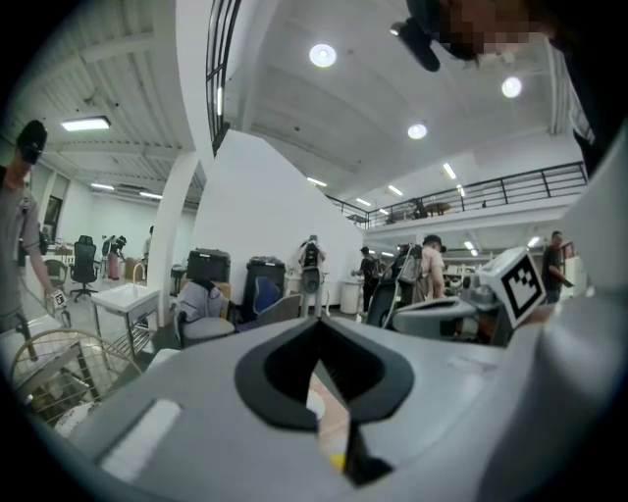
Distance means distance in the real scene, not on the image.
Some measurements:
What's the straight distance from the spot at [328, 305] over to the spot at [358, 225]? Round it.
4.4 m.
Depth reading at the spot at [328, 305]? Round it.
3.2 m.
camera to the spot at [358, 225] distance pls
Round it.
6.6 m.
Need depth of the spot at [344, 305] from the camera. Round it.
3.2 m.
